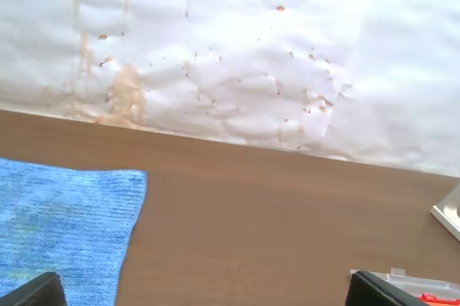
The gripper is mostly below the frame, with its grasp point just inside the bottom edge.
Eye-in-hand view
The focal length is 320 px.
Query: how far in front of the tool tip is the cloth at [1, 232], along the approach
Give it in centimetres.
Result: 18.2 cm
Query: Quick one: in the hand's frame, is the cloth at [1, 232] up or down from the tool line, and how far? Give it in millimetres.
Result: 126 mm down
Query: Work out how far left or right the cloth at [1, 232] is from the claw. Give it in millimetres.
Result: 218 mm to the left
